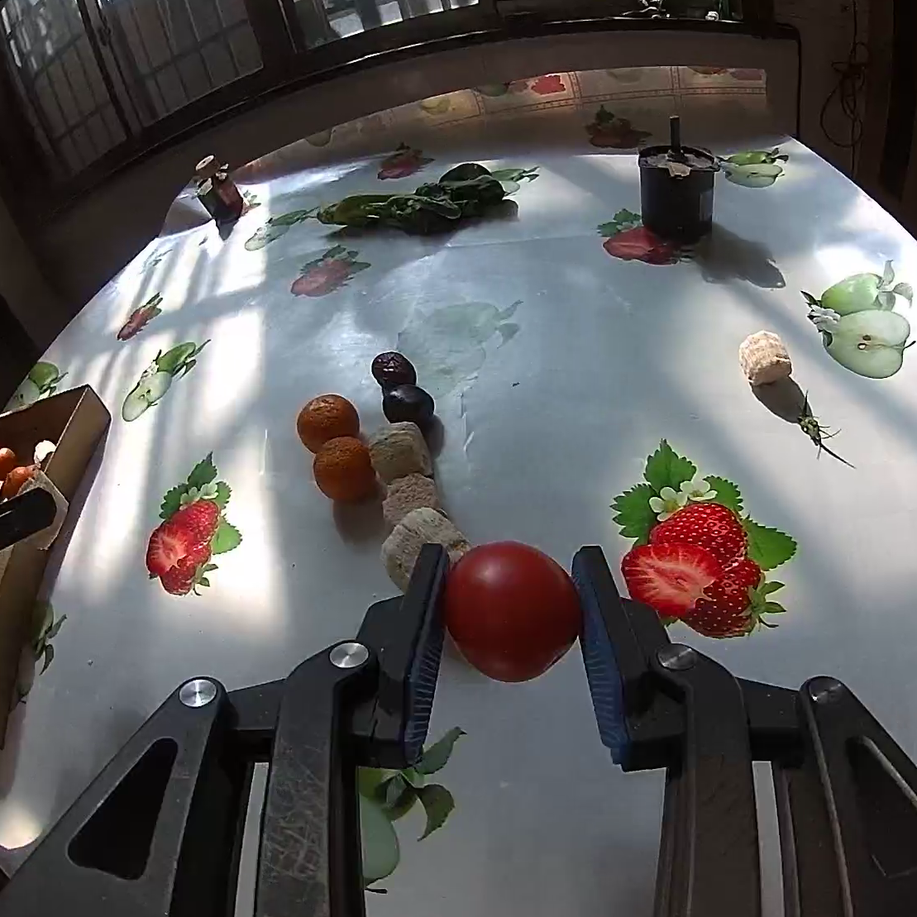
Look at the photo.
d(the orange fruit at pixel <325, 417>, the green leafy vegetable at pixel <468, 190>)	10.8 in
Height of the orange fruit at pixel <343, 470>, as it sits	1.0 in
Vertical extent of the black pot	2.0 in
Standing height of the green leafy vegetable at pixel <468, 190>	1.1 in
